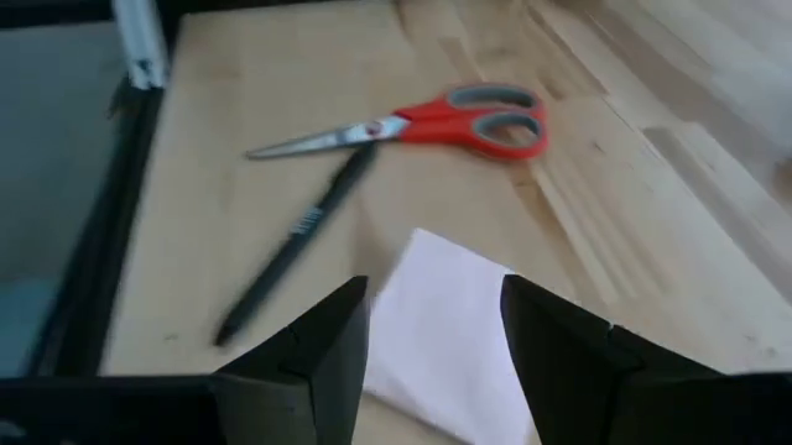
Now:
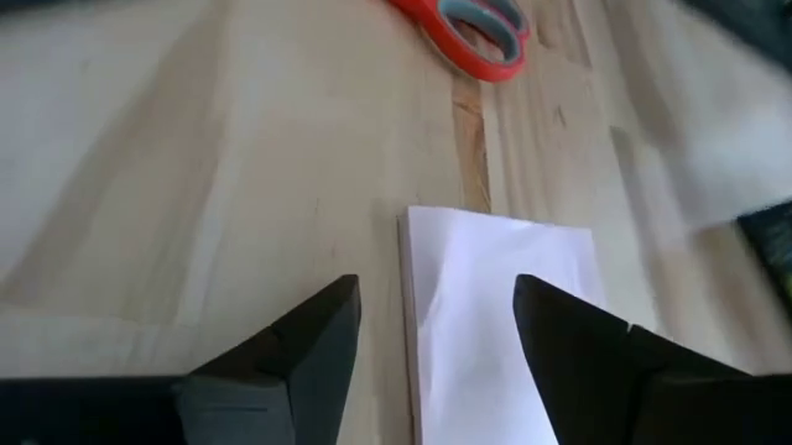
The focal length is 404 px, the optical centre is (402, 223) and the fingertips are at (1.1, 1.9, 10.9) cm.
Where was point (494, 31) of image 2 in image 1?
[517, 121]
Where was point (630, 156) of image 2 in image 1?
[672, 142]
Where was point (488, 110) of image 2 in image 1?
[539, 176]
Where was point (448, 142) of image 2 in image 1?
[522, 213]
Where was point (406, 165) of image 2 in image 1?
[504, 242]
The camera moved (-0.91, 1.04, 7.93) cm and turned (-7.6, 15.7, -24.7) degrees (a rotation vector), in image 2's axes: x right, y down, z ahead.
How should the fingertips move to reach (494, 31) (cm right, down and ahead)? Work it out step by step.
Same point in image 1: (517, 121)
Lens distortion: small
Without the rotation = (517, 121) rotated by (7.6, -15.7, 24.7) degrees = (451, 104)
Disparity in y = 104 - 31 = 73 px
Pixels from centre = 104 - 223 = -119 px
Depth = (focal length * move down - pixels from centre * move ahead) / disparity = (404 * 1.04 - (-119) * 7.93) / 73 = (420.16 - (-943.67)) / 73 = 1363.83 / 73 = 18.7 cm
Right of the camera = (x - centre x) * depth / focal length = (494 - 402) * 18.7 / 404 = 4.3 cm
Down from the camera = (y - centre y) * depth / focal length = (31 - 223) * 18.7 / 404 = -8.9 cm
From the fingertips = (right, down, depth) - fingertips = (4.3, -8.9, 18.7) - (1.1, 1.9, 10.9) = (3.2, -10.8, 7.8) cm
Would closing now pinch that exact spot? no
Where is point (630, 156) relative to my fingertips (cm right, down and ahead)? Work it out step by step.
Same point in image 1: (672, 142)
Lens distortion: small
Without the rotation = (672, 142) rotated by (7.6, -15.7, 24.7) degrees = (557, 187)
Disparity in x = 557 - 630 = -73 px
Pixels from centre = 557 - 402 = 155 px
Depth = (focal length * move right - pixels from centre * move ahead) / disparity = (404 * (-0.91) - 155 * 7.93) / (-73) = (-367.64 - 1229.15) / (-73) = -1596.79 / (-73) = 21.9 cm
Right of the camera: about 12.5 cm
Down from the camera: about -3.7 cm
From the fingertips = (right, down, depth) - fingertips = (12.5, -3.7, 21.9) - (1.1, 1.9, 10.9) = (11.4, -5.6, 11.0) cm
Would closing now pinch that exact spot? no
